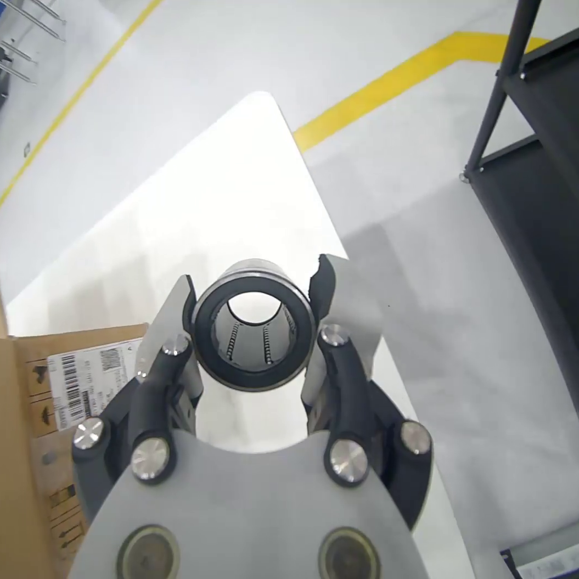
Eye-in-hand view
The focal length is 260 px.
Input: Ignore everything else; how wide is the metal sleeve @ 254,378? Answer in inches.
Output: It's about 1.9 in across.
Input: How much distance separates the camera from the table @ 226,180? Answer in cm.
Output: I'd say 32.3 cm.
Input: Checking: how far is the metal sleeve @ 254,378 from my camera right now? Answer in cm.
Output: Estimated at 10.5 cm.
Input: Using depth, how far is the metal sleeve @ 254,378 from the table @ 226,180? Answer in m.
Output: About 0.275 m, straight-line.
